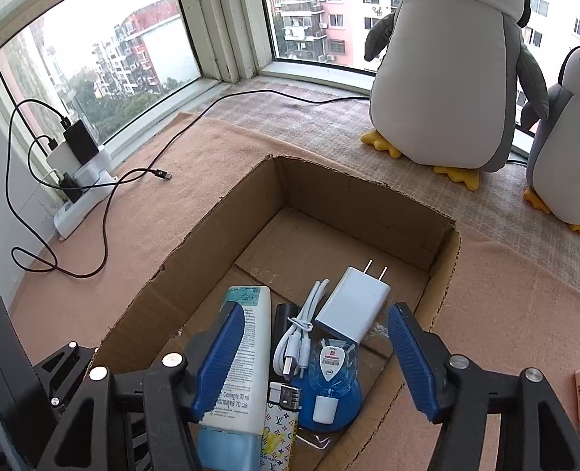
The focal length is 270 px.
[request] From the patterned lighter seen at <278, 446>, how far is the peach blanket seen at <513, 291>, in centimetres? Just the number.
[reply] 23
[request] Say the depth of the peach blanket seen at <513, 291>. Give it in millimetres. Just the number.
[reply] 178
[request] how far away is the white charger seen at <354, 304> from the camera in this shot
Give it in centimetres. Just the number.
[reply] 18
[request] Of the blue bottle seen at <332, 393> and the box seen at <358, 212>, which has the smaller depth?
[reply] blue bottle
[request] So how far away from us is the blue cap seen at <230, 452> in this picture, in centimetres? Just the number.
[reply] 12
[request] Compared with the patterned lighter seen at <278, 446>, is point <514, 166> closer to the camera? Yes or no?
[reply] No.
